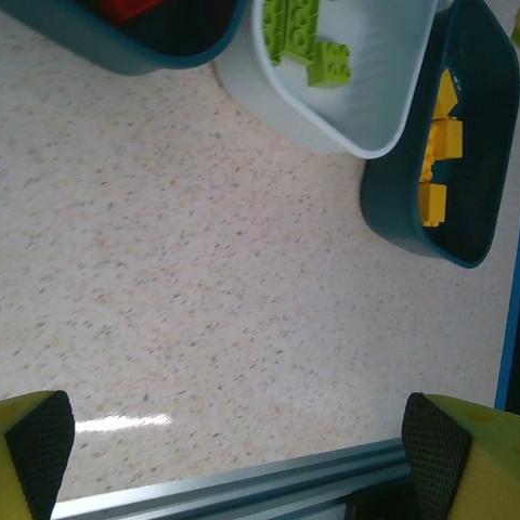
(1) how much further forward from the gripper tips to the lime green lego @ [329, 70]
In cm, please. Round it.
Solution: About 30 cm.
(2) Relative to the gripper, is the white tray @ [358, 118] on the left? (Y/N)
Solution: N.
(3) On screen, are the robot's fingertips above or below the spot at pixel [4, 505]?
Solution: Above.
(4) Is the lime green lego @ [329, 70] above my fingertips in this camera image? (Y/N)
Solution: Y.
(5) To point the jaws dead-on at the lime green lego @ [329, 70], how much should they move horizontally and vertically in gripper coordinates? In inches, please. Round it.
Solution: 3 in right, then 2 in up.
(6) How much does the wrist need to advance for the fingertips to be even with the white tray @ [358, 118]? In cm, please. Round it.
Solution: About 31 cm.
